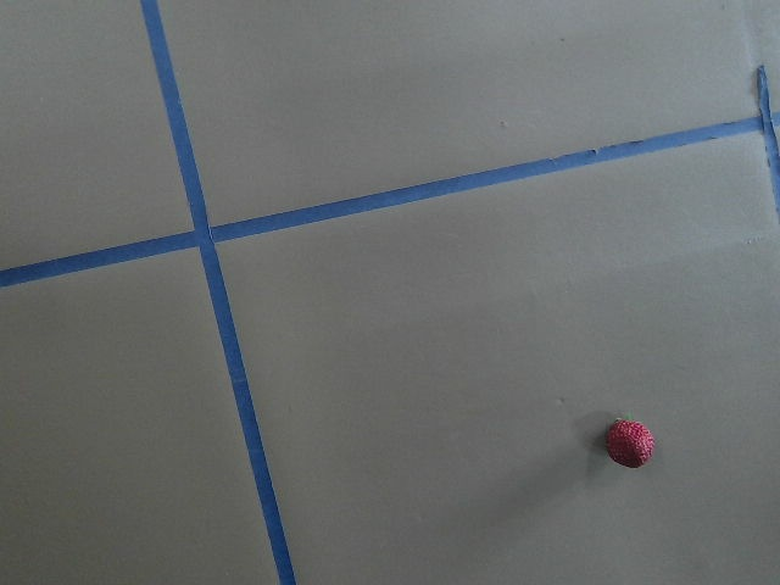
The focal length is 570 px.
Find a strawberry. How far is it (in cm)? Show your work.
Location: (629, 439)
Edge pixels: (630, 421), (630, 467)
Apparent size = 467 - 421 = 46 px
Physical size: about 3.0 cm
Depth = focal length * physical size / apparent size = 570 * 3.0 / 46 = 37.2 cm
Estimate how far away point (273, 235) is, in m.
0.359
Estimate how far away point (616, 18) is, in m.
0.387
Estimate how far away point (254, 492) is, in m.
0.361
